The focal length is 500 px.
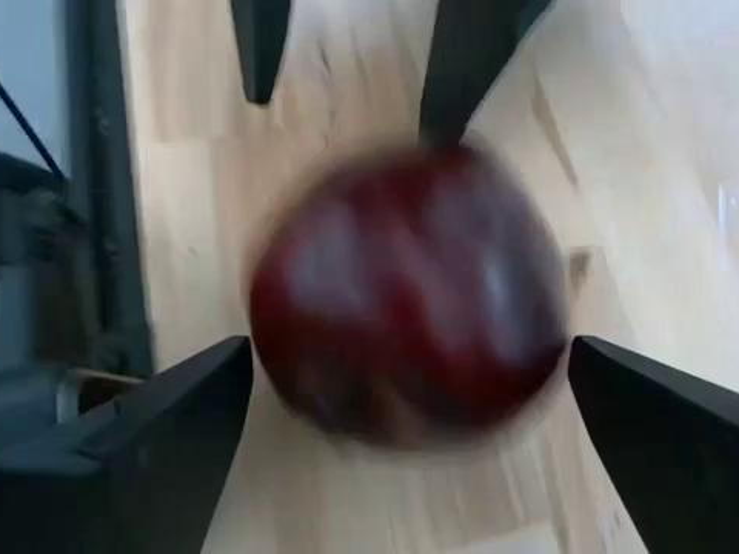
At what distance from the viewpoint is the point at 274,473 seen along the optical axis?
5.22 inches

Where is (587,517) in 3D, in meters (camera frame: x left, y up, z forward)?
(-0.060, -0.066, 0.136)

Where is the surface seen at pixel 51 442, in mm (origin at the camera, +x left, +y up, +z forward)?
(39, -20, 62)

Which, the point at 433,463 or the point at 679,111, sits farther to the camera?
the point at 679,111

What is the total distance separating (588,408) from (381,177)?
0.209ft

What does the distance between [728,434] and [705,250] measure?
0.117 metres

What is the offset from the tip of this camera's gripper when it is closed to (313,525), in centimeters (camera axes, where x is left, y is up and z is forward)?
(2.6, -4.7, 2.0)

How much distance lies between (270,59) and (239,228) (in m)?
0.053

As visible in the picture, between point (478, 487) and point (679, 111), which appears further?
point (679, 111)

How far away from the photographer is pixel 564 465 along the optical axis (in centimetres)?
13.9

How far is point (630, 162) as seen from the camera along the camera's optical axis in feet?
0.557

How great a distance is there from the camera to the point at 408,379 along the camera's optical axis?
8.7 cm

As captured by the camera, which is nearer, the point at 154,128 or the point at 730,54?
the point at 154,128

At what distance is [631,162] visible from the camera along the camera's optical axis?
0.557ft

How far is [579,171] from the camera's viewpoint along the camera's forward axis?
16.7 cm

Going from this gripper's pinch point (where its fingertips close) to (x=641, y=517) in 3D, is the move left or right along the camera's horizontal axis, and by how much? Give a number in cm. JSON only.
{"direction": "right", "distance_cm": 3.7}

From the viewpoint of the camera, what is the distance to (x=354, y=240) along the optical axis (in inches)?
3.59

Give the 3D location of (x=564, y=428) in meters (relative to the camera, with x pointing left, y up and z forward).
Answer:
(-0.056, -0.043, 0.142)

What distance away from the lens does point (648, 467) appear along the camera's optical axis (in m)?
0.084

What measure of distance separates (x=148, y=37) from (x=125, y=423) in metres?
0.151

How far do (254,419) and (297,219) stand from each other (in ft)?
0.214

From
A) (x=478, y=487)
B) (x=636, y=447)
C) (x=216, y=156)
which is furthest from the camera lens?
(x=216, y=156)

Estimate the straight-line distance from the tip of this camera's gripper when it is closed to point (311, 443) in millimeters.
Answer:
46

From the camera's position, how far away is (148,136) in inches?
6.23

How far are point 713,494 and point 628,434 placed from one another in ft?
0.062

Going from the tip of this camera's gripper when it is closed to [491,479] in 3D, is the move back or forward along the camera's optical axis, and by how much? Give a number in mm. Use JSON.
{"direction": "forward", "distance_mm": 28}

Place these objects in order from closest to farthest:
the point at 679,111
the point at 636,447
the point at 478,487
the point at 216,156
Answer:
the point at 636,447, the point at 478,487, the point at 216,156, the point at 679,111
